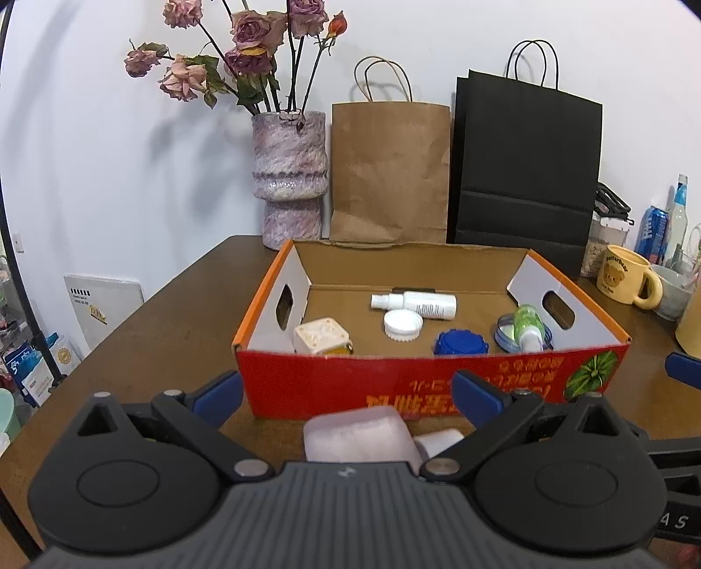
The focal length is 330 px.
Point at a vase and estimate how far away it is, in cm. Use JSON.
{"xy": [290, 160], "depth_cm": 48.1}
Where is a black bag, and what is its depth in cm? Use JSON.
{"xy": [526, 145], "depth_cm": 42.8}
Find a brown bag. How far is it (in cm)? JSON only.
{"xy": [390, 151], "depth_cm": 51.3}
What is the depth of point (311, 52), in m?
0.49
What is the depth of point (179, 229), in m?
0.70
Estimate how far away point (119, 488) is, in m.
0.04
